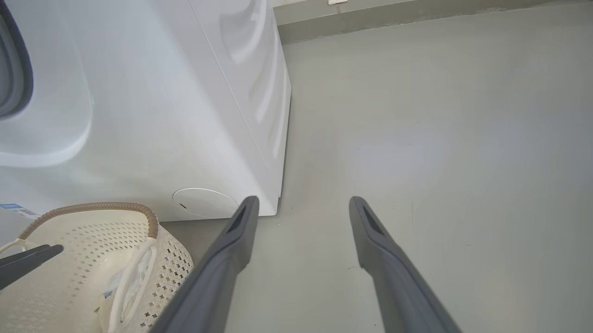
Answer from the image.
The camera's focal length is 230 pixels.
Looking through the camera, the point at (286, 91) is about 0.58 m away.
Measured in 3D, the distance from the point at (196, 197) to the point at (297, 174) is 0.21 m.
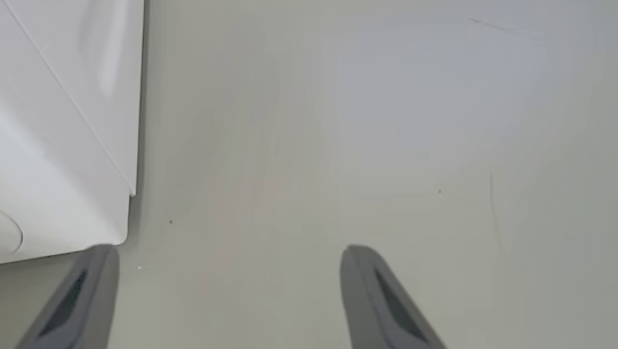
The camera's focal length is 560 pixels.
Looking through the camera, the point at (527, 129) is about 0.39 m away.
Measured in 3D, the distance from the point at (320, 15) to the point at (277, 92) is 0.08 m.
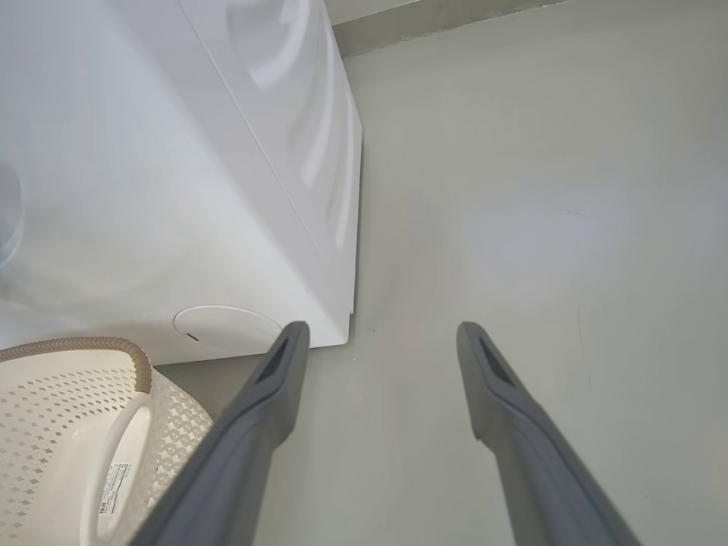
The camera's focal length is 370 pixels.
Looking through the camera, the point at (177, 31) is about 0.19 m away.
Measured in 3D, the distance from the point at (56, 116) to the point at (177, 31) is 0.08 m.
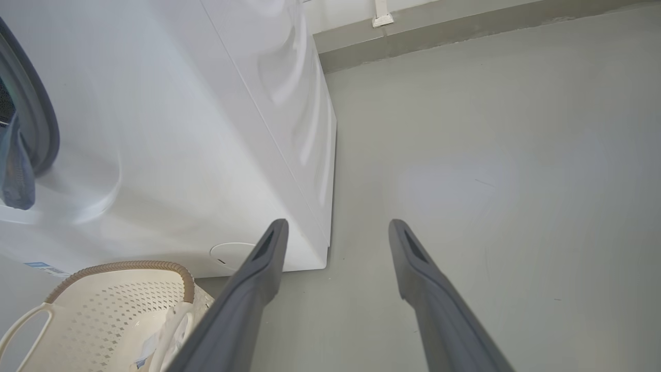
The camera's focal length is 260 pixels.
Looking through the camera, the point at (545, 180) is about 0.41 m away.
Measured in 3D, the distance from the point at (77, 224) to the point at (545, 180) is 0.71 m.
